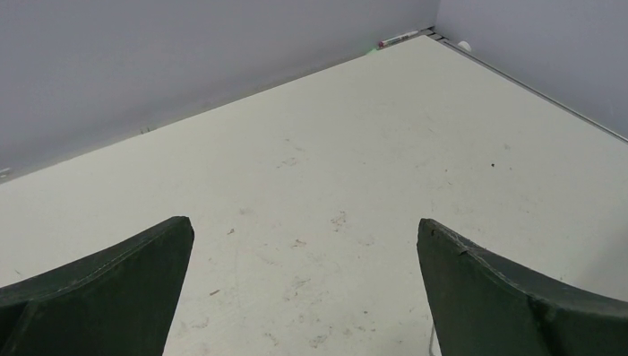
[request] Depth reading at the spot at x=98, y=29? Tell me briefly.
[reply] Estimated at 58.8 cm.
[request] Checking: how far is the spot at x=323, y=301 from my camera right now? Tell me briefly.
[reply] 46.7 cm, roughly.
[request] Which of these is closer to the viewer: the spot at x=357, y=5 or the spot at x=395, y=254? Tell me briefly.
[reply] Going with the spot at x=395, y=254.
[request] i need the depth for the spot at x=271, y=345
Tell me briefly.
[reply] Somewhere near 43.1 cm.
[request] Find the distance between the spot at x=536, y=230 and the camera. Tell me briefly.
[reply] Roughly 53.8 cm.
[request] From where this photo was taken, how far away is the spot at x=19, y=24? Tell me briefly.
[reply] It's roughly 52.9 cm from the lens.
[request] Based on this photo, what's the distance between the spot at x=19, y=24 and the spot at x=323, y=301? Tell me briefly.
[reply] Around 55.3 cm, point to point.
